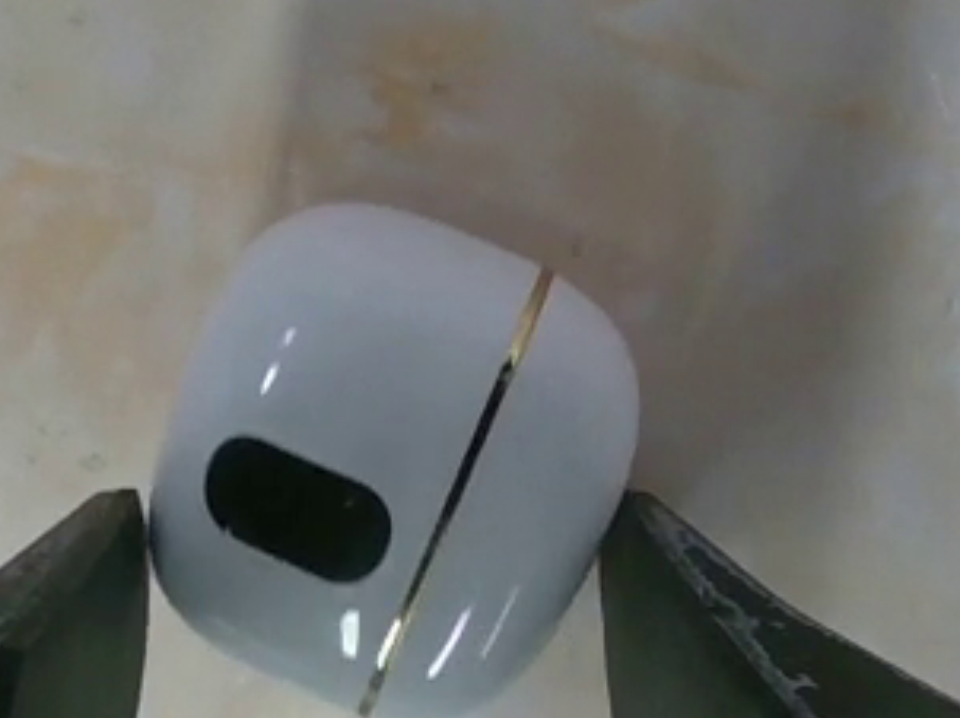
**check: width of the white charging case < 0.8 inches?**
No

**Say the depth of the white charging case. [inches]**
5.0 inches

